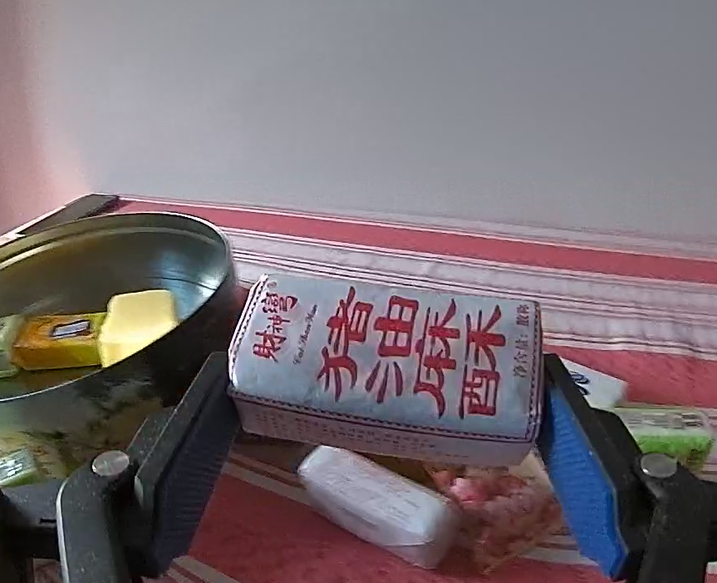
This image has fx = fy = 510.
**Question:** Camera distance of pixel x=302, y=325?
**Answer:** about 11cm

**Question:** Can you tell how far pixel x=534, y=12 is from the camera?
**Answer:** about 41cm

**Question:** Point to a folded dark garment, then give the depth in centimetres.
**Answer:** I can't answer that: there isn't a folded dark garment in the photo.

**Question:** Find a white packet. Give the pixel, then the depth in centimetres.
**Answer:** x=385, y=371, 10cm

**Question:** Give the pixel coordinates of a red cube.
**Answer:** There isn't a red cube in this view.

